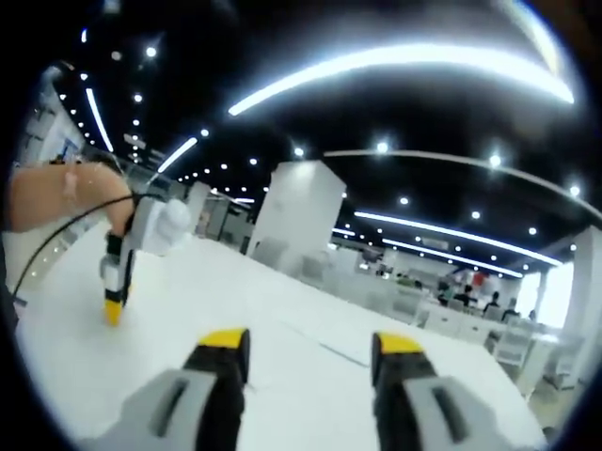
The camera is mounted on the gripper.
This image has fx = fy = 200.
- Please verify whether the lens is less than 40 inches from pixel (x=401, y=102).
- nope
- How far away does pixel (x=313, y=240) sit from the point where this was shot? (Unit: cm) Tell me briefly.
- From the lens, pixel (x=313, y=240) is about 308.4 centimeters away.
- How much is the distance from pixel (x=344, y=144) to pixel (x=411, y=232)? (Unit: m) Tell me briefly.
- distance from pixel (x=344, y=144) to pixel (x=411, y=232) is roughly 3.138 meters
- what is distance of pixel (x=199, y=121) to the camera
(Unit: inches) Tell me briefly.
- Pixel (x=199, y=121) lies at roughly 106.5 inches from the camera.
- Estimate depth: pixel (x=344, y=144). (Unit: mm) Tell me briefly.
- From the lens, pixel (x=344, y=144) is about 2699 millimeters away.
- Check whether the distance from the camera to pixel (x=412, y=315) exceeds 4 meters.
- nope
